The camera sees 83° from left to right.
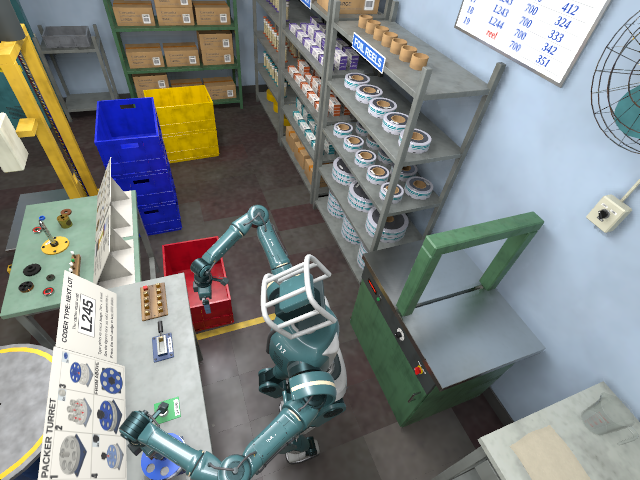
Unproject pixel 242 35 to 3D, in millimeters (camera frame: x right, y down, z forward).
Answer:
(-985, -2598, 4587)

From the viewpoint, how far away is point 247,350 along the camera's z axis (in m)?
2.48

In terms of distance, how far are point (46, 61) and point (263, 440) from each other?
4495 mm

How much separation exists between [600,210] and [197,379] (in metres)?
1.75

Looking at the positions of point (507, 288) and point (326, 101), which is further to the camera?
point (326, 101)

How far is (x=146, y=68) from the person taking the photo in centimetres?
412.1

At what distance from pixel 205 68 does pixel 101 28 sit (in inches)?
45.50

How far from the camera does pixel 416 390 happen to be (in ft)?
6.16

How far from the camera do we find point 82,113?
4359 mm

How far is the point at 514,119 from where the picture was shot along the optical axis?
5.886 feet

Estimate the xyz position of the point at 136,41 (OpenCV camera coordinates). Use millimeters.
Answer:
(-2151, -2326, 4231)

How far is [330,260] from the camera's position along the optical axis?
311.2 centimetres

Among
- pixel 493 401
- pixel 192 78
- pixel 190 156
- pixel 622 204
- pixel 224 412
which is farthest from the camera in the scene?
pixel 192 78

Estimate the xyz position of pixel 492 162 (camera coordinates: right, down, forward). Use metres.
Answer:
(0.944, -0.424, 1.975)

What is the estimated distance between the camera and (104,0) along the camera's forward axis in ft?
11.56

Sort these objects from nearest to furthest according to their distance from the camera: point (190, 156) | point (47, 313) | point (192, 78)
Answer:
point (47, 313) → point (190, 156) → point (192, 78)

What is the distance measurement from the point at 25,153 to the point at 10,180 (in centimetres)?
177.8

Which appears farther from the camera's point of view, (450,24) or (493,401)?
(493,401)

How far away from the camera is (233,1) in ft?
12.82

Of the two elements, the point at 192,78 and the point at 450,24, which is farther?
the point at 192,78

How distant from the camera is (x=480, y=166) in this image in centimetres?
206.1

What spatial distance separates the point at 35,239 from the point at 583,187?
273.8cm

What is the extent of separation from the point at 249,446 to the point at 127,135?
285.0cm
